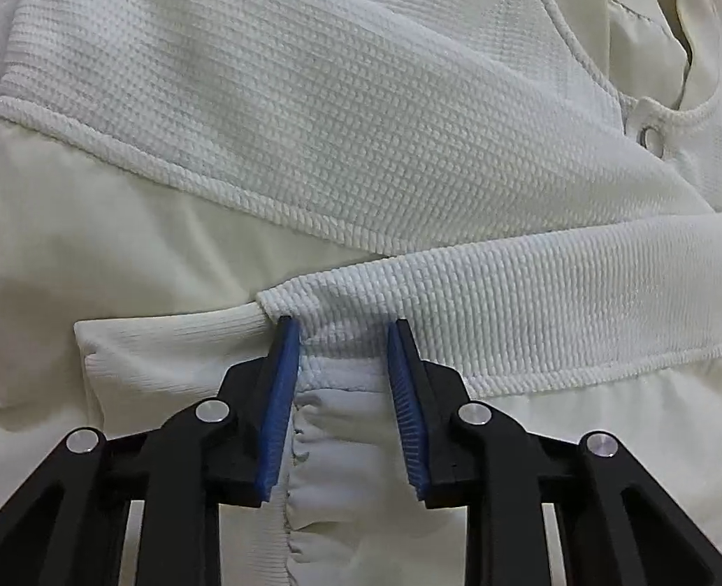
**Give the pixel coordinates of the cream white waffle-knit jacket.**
<314, 83>

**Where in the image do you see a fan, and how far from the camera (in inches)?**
no fan visible

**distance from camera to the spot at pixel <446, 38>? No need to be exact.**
roughly 5 inches

